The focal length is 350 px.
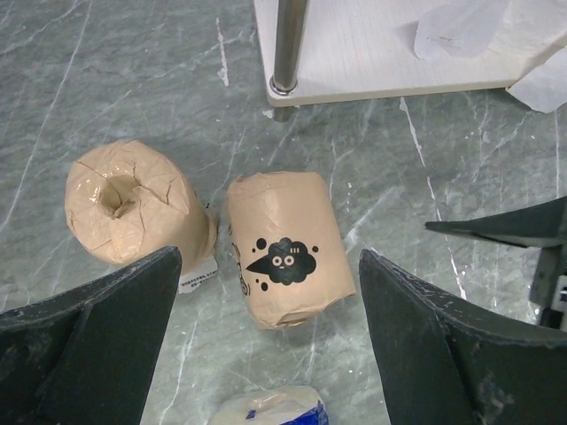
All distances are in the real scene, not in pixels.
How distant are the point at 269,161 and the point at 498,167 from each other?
0.293 m

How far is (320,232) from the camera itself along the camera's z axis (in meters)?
0.305

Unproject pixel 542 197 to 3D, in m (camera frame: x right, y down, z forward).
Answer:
(0.331, -0.021, 0.436)

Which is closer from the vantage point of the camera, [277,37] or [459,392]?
[459,392]

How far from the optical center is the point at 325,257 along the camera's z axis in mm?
299

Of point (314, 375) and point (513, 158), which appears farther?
point (513, 158)

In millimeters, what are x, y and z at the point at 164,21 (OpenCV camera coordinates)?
(-157, -257, 457)

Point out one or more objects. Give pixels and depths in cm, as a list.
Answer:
- shelf post (288, 44): 30.3 cm

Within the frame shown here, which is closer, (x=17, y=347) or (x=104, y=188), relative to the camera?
(x=17, y=347)

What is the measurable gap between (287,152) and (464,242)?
0.786 ft

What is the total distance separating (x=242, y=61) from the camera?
451 mm

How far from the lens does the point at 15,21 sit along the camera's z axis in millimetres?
441

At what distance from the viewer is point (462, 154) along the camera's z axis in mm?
442

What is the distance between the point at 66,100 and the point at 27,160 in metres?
0.086

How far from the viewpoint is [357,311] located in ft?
1.270

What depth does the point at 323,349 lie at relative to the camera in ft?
1.231

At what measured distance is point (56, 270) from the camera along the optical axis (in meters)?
0.374

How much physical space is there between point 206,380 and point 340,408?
14.3cm
